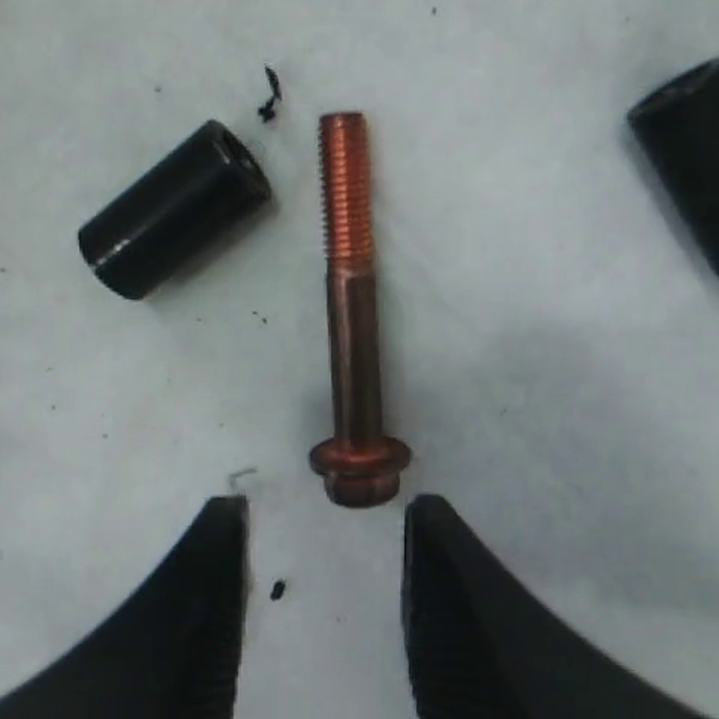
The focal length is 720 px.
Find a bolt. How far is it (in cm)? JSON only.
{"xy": [352, 343], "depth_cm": 15.3}
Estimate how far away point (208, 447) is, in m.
0.177
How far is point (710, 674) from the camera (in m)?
0.172
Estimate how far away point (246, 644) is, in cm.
19.3
